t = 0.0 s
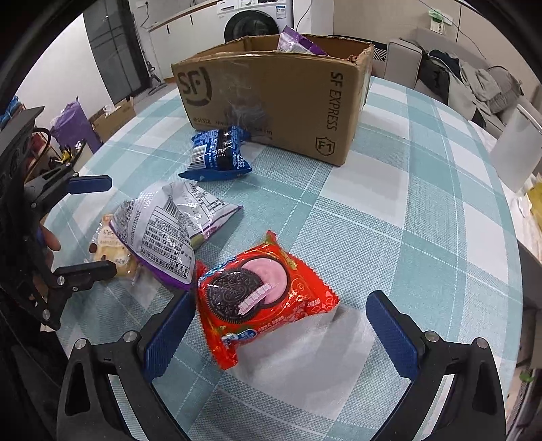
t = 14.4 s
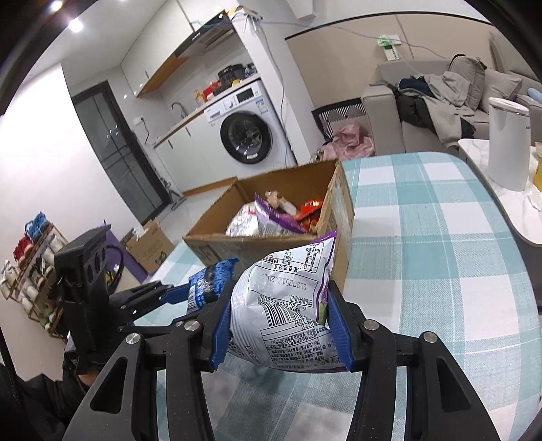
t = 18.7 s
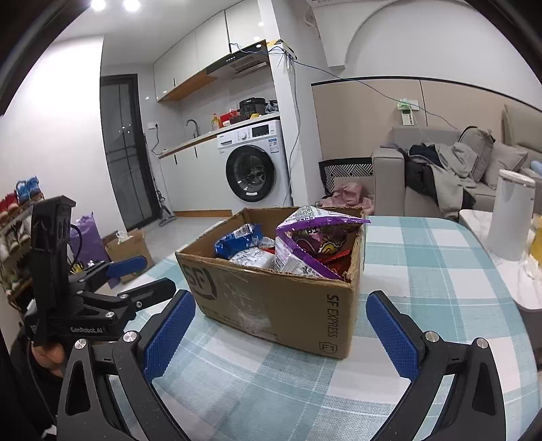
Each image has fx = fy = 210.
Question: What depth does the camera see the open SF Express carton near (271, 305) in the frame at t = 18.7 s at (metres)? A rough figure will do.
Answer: 0.20 metres.

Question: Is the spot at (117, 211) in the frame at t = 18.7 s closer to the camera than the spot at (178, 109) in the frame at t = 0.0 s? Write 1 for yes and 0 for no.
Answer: 0

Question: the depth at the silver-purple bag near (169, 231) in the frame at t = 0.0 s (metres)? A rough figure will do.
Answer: 0.13 metres.

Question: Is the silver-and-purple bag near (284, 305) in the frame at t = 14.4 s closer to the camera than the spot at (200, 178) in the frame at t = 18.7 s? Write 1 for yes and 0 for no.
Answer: 1

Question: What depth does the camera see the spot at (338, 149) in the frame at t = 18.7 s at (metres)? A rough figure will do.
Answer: 2.19 metres.

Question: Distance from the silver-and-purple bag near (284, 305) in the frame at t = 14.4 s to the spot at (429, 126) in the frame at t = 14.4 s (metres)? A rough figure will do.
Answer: 1.37 metres.

